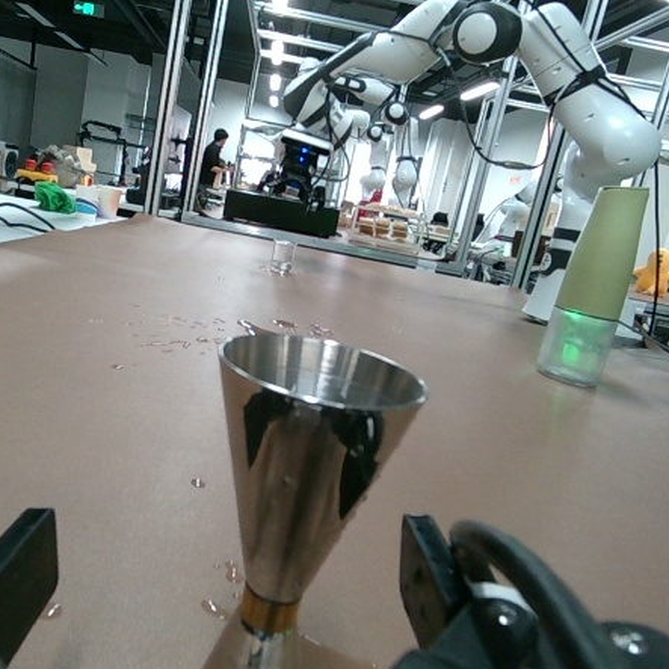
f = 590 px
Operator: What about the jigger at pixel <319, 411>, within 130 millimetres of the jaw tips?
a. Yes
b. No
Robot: a. Yes
